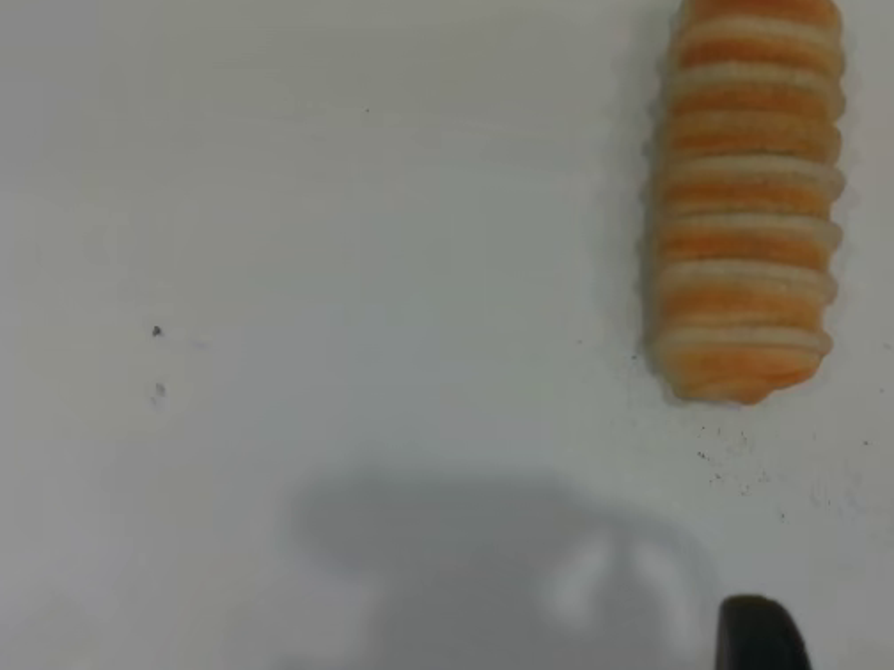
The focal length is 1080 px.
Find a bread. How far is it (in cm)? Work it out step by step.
Pixel: (749, 185)
Opposite edges: (653, 190), (836, 196)
Apparent size = √((836 − 653)² + (196 − 190)²) = 183 px
Actual size ≈ 5.6 cm
Depth = focal length × actual size ÷ apparent size = 1080 × 5.6 ÷ 183 = 33.0 cm
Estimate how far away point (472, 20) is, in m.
0.376
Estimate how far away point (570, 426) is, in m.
0.357
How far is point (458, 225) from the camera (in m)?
0.364
